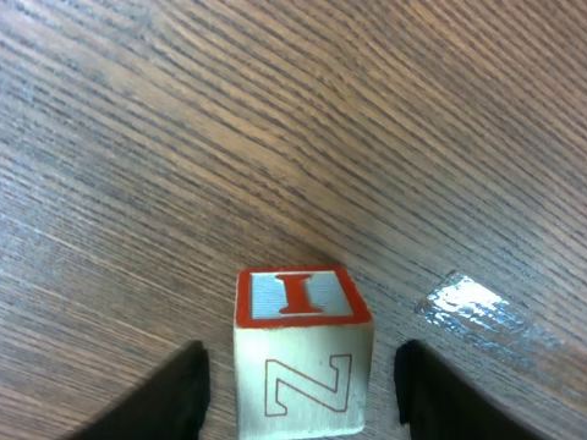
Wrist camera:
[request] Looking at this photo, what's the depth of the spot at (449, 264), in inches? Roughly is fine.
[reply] Estimated at 4 inches.
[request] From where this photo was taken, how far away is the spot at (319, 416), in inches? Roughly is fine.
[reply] Its depth is about 3 inches.
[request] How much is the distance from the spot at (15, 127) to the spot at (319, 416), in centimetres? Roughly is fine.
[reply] Straight line: 10 centimetres.
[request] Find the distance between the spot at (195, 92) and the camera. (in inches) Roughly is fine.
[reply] Roughly 4 inches from the viewpoint.
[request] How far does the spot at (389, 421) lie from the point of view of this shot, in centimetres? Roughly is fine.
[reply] Approximately 13 centimetres.
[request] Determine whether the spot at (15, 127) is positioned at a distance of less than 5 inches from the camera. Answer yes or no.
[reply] yes
